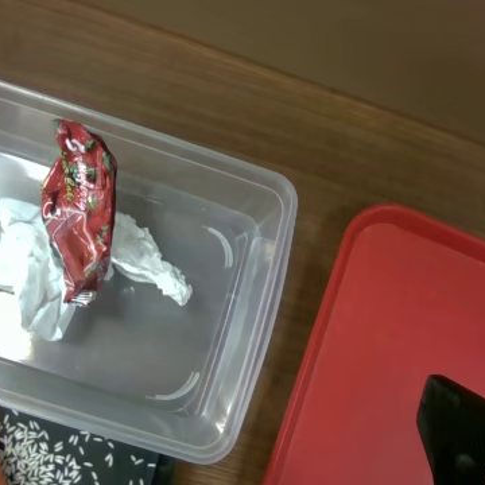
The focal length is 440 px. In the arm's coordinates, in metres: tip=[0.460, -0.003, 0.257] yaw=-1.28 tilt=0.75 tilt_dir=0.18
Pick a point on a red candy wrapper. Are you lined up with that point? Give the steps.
Red candy wrapper: at (78, 209)
Spot straight below the gripper: (172, 381)
Gap right in the image ≈ -0.074 m
Gap up in the image ≈ 0.117 m
Image right, in the arm's axes = (cos(yaw), sin(yaw)) = (cos(-1.28), sin(-1.28)) = (0.287, -0.958)
Image up, in the arm's axes = (-sin(yaw), cos(yaw)) = (0.958, 0.287)
Move = gap right × image right + gap up × image up = -0.074 × (0.287, -0.958) + 0.117 × (0.958, 0.287) = (0.091, 0.104) m
Goal = tip + move = (0.460, -0.003) + (0.091, 0.104) = (0.551, 0.101) m
Distance to move = √(0.091² + 0.104²) = 0.138 m
Lined up (within 0.02 m)? 0.138 ≥ 0.02, so no
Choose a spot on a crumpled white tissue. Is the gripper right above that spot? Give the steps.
Crumpled white tissue: at (0, 256)
Spot straight below the gripper: (172, 381)
Gap right in the image ≈ -0.134 m
Gap up in the image ≈ 0.088 m
Image right, in the arm's axes = (cos(yaw), sin(yaw)) = (cos(-1.28), sin(-1.28)) = (0.287, -0.958)
Image up, in the arm's axes = (-sin(yaw), cos(yaw)) = (0.958, 0.287)
Move = gap right × image right + gap up × image up = -0.134 × (0.287, -0.958) + 0.088 × (0.958, 0.287) = (0.046, 0.154) m
Goal = tip + move = (0.460, -0.003) + (0.046, 0.154) = (0.506, 0.151) m
Distance to move = √(0.046² + 0.154²) = 0.161 m
Lined up (within 0.02 m)? 0.161 ≥ 0.02, so no
